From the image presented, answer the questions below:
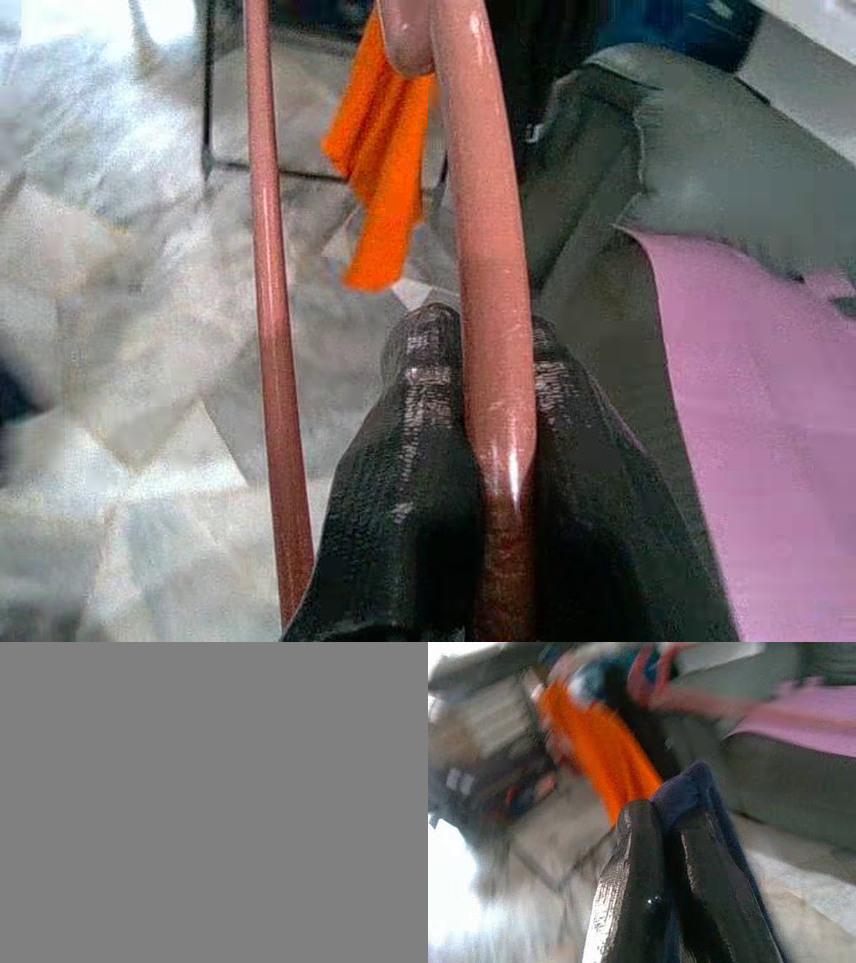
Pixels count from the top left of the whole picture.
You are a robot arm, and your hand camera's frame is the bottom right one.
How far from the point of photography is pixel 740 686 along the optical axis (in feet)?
2.993

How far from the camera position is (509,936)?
1039 millimetres

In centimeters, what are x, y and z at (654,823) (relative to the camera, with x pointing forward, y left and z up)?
(7.8, -0.3, -0.6)

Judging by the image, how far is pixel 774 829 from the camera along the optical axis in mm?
991

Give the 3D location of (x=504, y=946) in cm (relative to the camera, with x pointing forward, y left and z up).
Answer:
(100.6, 52.0, -54.1)

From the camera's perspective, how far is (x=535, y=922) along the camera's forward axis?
1048 mm

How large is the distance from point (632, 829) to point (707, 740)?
92.3 centimetres

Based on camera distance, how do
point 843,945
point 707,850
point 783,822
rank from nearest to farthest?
point 707,850 < point 843,945 < point 783,822

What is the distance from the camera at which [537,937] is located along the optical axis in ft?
3.245

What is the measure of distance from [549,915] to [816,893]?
3.067 feet

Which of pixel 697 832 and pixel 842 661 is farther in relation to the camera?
pixel 842 661

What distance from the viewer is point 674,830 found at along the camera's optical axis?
0.077 meters

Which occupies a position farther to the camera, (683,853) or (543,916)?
(543,916)

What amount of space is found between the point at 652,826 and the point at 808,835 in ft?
3.228

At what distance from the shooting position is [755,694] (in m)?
0.936

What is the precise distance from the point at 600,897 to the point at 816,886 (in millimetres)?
969

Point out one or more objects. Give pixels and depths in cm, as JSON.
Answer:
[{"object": "dark navy garment", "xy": [695, 793], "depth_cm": 8.9}]

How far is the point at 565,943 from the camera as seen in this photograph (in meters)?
0.929
